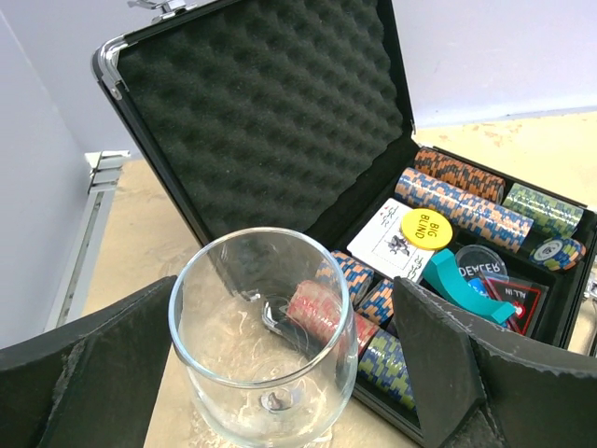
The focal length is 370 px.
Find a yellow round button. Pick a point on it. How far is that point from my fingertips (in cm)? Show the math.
Where the fingertips would meet: at (284, 287), depth: about 14.8 cm
Yellow round button: at (427, 231), depth: about 35.6 cm
Forward = object depth - fingertip depth = 35.6 - 14.8 = 20.8 cm
Right of the fingertips: about 12.9 cm
Down from the fingertips: about -2.0 cm
Straight-line distance = sqrt(forward^2 + right^2 + down^2) = sqrt(20.8^2 + 12.9^2 + (-2.0)^2) = 24.6 cm
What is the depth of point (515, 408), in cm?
6.5
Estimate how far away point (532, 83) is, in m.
0.545
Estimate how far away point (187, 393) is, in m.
0.291
